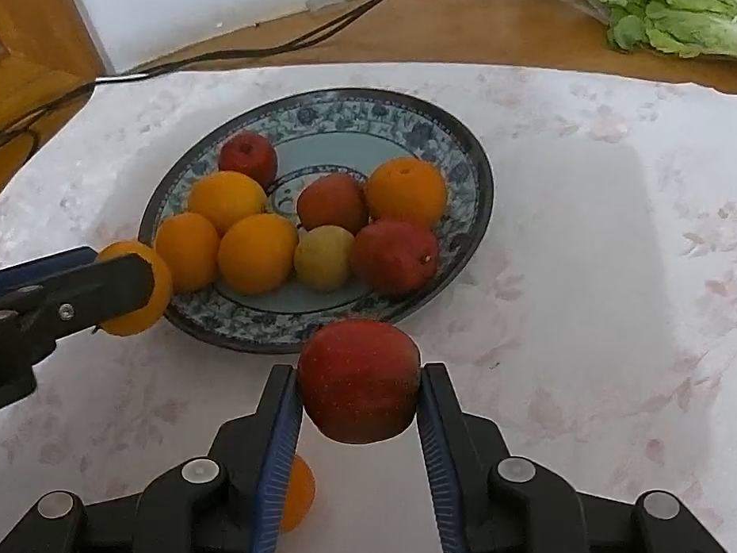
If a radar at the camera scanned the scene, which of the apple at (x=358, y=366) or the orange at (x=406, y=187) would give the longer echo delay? the orange
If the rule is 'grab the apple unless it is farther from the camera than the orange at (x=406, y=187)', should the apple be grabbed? yes
